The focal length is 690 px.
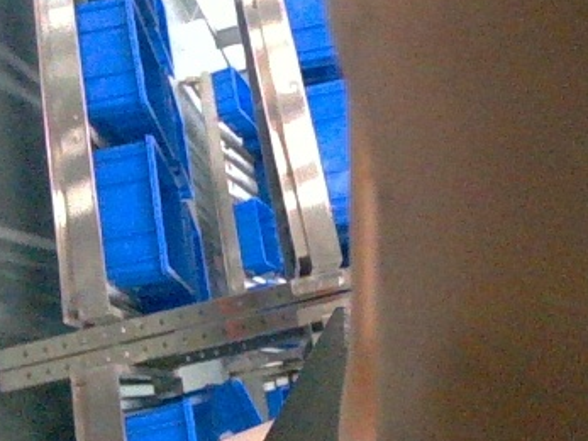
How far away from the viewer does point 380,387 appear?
2.21 inches

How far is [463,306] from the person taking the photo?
4.6cm

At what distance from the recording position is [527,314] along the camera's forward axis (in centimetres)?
4.4

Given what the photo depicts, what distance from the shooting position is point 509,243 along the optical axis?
4.3 cm

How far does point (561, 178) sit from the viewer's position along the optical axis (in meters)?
0.04

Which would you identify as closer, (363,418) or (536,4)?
(536,4)

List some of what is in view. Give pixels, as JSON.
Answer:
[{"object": "rack", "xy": [63, 70]}]

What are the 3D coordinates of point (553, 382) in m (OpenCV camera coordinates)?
(0.017, 0.011, 0.044)

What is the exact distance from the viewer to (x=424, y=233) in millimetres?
47

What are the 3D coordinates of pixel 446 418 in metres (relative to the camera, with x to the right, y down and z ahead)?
(0.011, 0.014, 0.049)

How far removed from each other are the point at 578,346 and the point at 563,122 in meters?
0.01

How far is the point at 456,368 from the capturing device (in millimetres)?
48

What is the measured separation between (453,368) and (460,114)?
1.8 centimetres

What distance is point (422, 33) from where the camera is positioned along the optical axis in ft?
0.14
